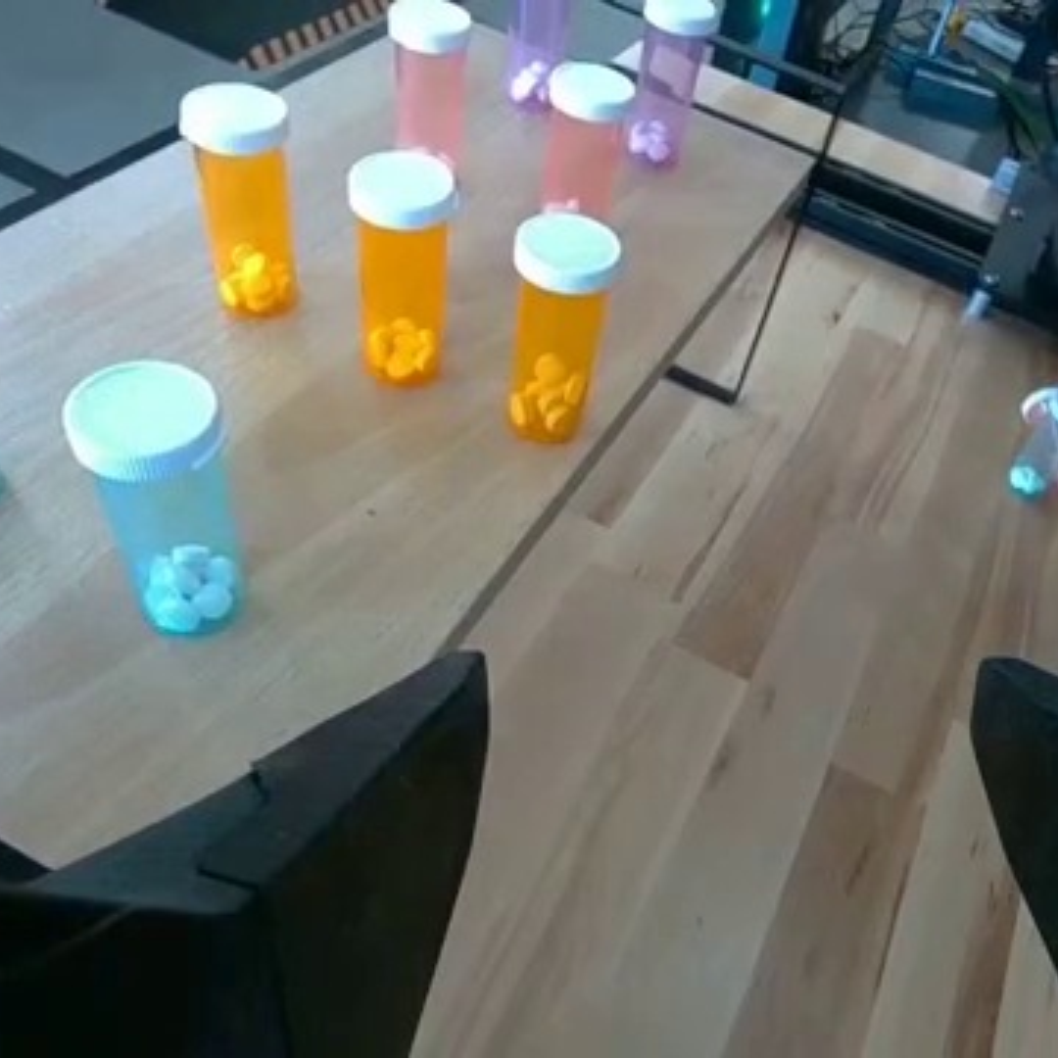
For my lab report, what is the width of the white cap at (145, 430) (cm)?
2.8 centimetres

